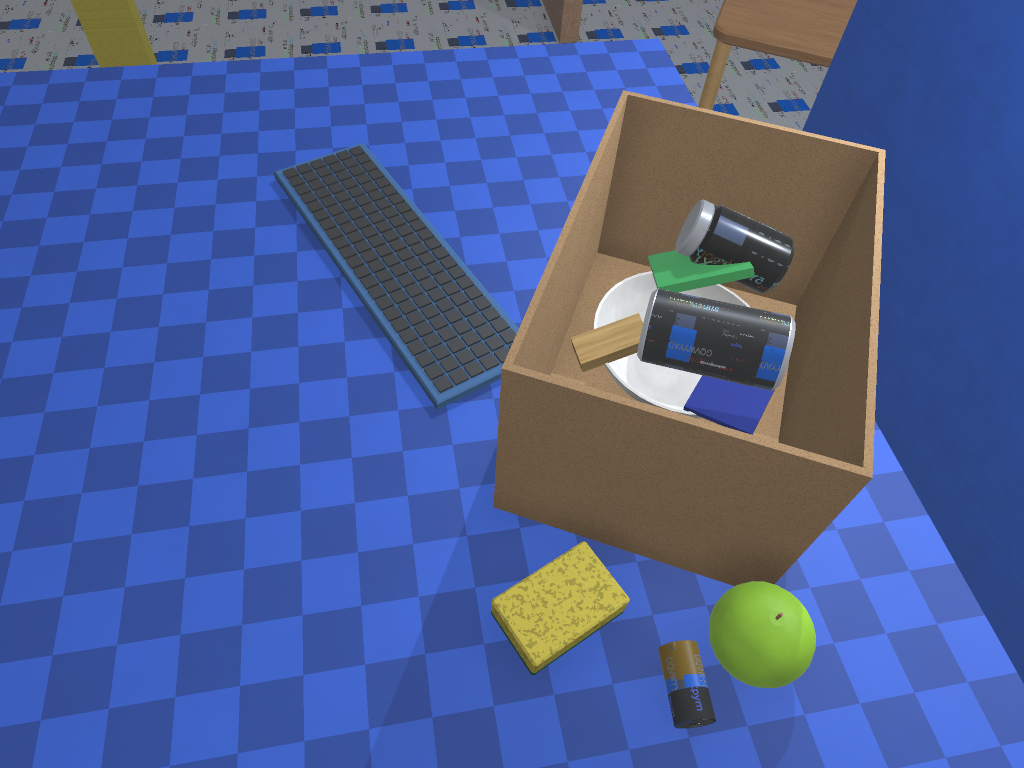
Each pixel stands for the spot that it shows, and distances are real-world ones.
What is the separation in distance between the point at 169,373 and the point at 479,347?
33.1cm

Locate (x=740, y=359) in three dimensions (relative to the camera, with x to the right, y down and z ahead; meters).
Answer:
(0.189, -0.020, 0.602)

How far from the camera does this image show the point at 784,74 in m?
2.396

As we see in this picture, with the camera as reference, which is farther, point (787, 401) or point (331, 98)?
point (331, 98)

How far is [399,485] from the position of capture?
0.707 meters

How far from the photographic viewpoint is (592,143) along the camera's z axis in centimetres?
104.6

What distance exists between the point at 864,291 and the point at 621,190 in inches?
12.29

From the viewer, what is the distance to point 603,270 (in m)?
0.890

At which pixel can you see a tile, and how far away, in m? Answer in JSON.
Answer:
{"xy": [693, 274], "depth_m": 0.728}

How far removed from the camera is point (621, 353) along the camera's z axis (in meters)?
0.689

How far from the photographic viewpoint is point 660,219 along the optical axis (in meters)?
0.838

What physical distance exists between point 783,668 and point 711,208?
0.427m

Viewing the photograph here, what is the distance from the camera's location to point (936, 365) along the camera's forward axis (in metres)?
1.168

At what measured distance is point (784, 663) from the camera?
55.9cm

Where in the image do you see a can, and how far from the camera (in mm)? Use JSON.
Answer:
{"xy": [716, 339], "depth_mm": 603}

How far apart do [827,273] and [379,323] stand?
48.3cm

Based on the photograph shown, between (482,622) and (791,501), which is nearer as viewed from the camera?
(791,501)

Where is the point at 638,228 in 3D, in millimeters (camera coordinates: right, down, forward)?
(150, -184, 858)

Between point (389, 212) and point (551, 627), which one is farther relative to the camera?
point (389, 212)
